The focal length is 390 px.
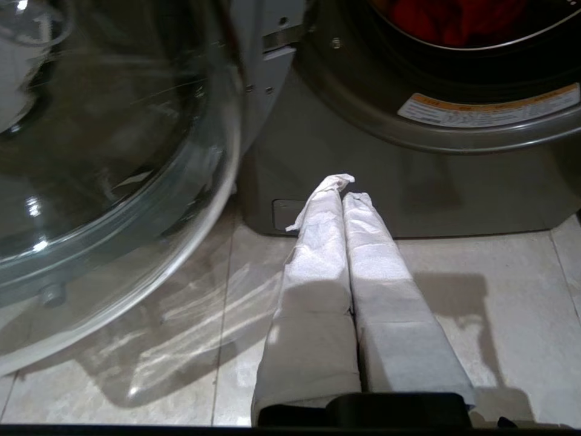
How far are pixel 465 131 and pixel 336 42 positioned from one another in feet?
0.790

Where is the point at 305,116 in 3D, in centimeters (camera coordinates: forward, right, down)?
(50.9, 2.1, -12.9)

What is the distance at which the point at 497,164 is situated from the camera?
0.594 m

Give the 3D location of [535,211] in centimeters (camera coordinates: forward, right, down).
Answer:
(73.2, 46.7, -1.3)

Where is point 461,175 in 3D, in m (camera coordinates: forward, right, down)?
(0.619, 0.272, -0.067)

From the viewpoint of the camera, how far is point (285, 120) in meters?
0.518

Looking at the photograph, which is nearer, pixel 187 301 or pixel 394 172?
pixel 394 172

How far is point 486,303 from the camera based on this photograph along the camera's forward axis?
747 mm

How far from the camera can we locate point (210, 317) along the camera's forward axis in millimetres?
736

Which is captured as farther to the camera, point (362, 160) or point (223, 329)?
point (223, 329)

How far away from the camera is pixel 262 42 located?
13.29 inches

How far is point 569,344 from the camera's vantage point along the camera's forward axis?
0.707 metres

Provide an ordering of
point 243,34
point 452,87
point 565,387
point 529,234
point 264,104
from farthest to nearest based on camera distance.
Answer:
point 529,234 > point 565,387 > point 452,87 > point 264,104 > point 243,34

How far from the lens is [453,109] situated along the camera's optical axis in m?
0.538

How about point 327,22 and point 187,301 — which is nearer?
point 327,22

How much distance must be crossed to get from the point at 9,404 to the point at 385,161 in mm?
720

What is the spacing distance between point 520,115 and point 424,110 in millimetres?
141

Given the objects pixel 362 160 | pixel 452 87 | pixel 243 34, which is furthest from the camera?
pixel 362 160

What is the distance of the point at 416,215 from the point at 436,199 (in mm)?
56

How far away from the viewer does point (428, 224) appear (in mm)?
755

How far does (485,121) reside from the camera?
1.818 feet

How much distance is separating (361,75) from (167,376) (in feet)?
1.876

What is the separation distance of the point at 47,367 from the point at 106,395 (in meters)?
0.120
